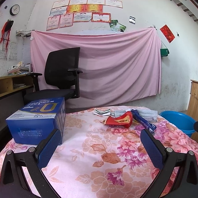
As for the spot at pixel (152, 71) and the red wrapper at (119, 120), the farther away is the spot at pixel (152, 71).
The depth of the spot at pixel (65, 129) exceeds that of the spot at pixel (26, 129) by four inches.
Between the spot at pixel (31, 77) and the spot at pixel (89, 43), the one more in the foreground is the spot at pixel (31, 77).
From the lens, the spot at pixel (167, 39) is about forty-three inches away.
The estimated depth of the spot at pixel (53, 77) from the camera is thirty-eight inches.
